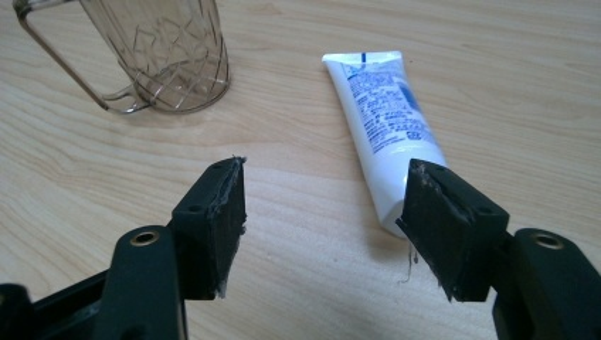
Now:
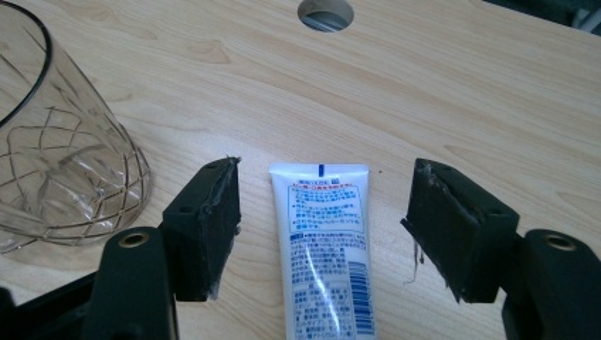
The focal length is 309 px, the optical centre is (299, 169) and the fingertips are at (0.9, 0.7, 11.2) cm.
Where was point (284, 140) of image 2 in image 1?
[329, 48]
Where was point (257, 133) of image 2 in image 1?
[307, 47]
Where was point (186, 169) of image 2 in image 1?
[255, 69]
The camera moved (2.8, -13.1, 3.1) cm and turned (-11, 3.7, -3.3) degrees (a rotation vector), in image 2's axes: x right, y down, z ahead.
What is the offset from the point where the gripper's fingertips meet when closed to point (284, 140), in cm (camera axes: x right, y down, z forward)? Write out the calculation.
In image 1: (329, 48)
Lens distortion: small
With the camera's turn undone = (329, 48) rotated by (11, -3.7, 3.3) degrees = (320, -24)
Shift in y = -24 - 140 = -164 px
Pixels from centre = -24 - 169 = -193 px
Depth = (focal length * move down - pixels from centre * move ahead) / shift = (309 * (-13.1) - (-193) * 3.1) / (-164) = (-4047.9 - (-598.3)) / (-164) = -3449.6 / (-164) = 21.0 cm
Right of the camera = (x - centre x) * depth / focal length = (284 - 299) * 21.0 / 309 = -1.0 cm
Down from the camera = (y - centre y) * depth / focal length = (140 - 169) * 21.0 / 309 = -2.0 cm
From the fingertips = (right, down, depth) - fingertips = (-1.0, -2.0, 21.0) - (0.9, 0.7, 11.2) = (-1.9, -2.7, 9.8) cm
Between the fingers? no
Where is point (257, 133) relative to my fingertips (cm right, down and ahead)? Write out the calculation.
In image 1: (307, 47)
Lens distortion: small
With the camera's turn undone = (307, 47) rotated by (11, -3.7, 3.3) degrees = (296, -28)
Shift in y = -28 - 133 = -161 px
Pixels from centre = -28 - 169 = -197 px
Depth = (focal length * move down - pixels from centre * move ahead) / shift = (309 * (-13.1) - (-197) * 3.1) / (-161) = (-4047.9 - (-610.7)) / (-161) = -3437.2 / (-161) = 21.3 cm
Right of the camera = (x - centre x) * depth / focal length = (257 - 299) * 21.3 / 309 = -2.9 cm
Down from the camera = (y - centre y) * depth / focal length = (133 - 169) * 21.3 / 309 = -2.5 cm
From the fingertips = (right, down, depth) - fingertips = (-2.9, -2.5, 21.3) - (0.9, 0.7, 11.2) = (-3.8, -3.2, 10.1) cm
Between the fingers? no
